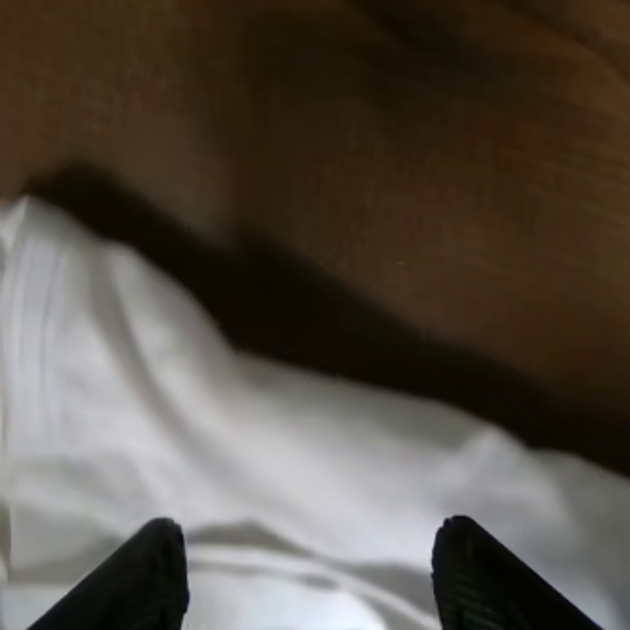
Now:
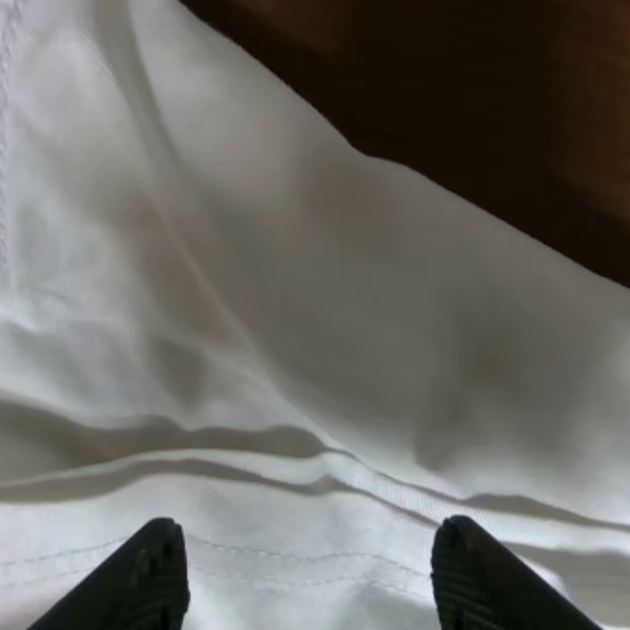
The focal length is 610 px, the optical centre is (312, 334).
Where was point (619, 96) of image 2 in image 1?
[522, 184]
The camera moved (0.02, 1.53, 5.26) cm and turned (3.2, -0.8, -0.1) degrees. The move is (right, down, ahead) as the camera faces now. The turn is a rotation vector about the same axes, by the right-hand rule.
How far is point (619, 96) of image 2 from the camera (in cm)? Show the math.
In image 1: (522, 184)
Lens distortion: small
Corrected for the turn = (522, 184) rotated by (-3.2, 0.8, 0.1) degrees = (529, 219)
Disparity in y = 219 − 96 = 123 px
Pixels from centre = 219 − 334 = -115 px
Depth = (focal length × move down − pixels from centre × move ahead) ÷ disparity = (610 × 1.53 − (-115) × 5.26) ÷ 123 = (933.3 − (-604.9)) ÷ 123 = 1538.2 ÷ 123 = 12.5 cm
